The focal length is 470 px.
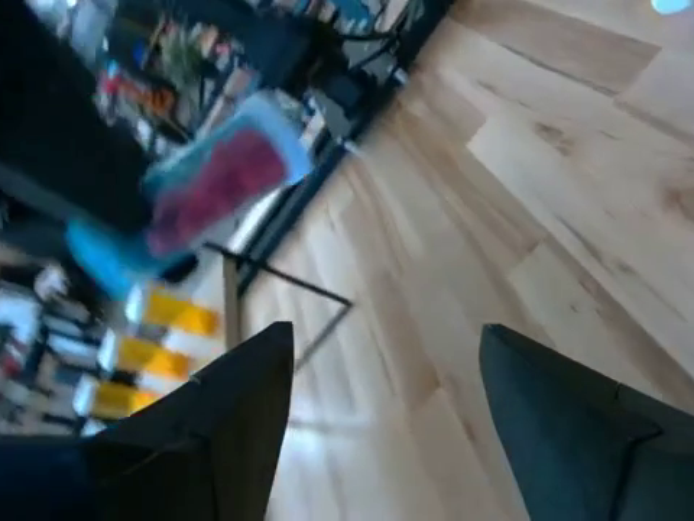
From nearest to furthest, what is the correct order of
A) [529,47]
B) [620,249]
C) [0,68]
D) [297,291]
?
[0,68] → [620,249] → [529,47] → [297,291]

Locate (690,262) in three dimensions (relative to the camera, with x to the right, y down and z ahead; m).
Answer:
(0.183, 0.001, 0.245)

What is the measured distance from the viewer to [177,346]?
42.1cm

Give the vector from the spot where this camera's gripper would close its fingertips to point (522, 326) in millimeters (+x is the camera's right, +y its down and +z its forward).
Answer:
(107, 25, 205)

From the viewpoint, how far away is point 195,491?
0.172ft

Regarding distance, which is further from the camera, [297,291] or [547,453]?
[297,291]

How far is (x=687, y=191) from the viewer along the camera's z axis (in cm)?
25.8

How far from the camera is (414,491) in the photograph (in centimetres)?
33.8

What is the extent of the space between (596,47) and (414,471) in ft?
1.137

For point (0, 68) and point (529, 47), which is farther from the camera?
point (529, 47)

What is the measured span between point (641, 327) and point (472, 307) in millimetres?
124

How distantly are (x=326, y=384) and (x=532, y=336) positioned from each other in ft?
0.776

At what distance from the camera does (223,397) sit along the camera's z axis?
68 millimetres

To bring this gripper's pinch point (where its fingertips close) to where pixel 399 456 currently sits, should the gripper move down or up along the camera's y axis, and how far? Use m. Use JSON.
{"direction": "down", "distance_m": 0.133}

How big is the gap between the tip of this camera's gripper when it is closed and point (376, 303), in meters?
0.350

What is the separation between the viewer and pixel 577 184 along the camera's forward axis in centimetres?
32.0

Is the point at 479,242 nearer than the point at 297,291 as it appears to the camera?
Yes

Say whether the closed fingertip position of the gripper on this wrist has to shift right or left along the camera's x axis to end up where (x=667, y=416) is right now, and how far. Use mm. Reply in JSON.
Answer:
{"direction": "right", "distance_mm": 33}

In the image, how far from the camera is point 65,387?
11.826 feet

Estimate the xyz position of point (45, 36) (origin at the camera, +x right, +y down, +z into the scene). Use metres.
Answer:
(-0.091, -0.067, 0.142)

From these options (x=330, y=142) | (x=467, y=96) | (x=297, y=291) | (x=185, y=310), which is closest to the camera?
(x=185, y=310)

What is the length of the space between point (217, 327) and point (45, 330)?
419.7cm

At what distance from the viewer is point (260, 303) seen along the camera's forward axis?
0.690 meters

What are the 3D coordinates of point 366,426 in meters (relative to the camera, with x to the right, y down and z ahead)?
(0.017, 0.144, 0.404)

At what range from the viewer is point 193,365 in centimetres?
37.6

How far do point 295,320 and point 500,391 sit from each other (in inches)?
19.60

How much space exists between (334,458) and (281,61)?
433 millimetres
